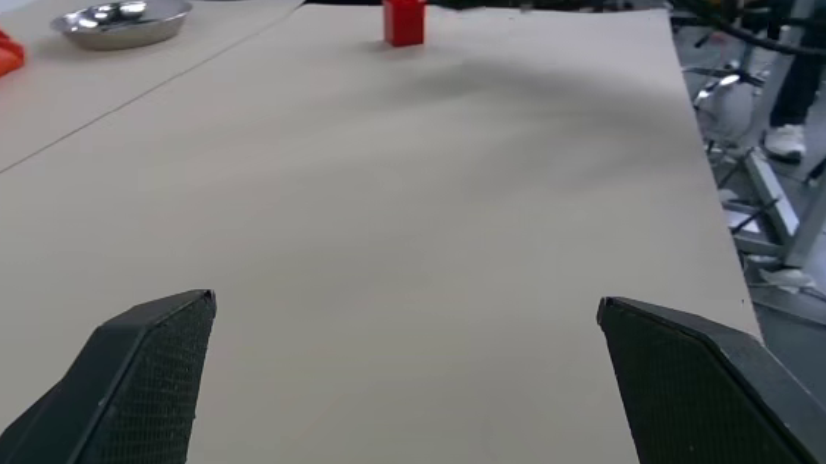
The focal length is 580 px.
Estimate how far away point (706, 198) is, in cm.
29.0
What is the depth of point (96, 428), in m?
0.061
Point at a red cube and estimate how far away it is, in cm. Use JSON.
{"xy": [405, 8], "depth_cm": 53.1}
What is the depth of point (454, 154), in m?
0.347
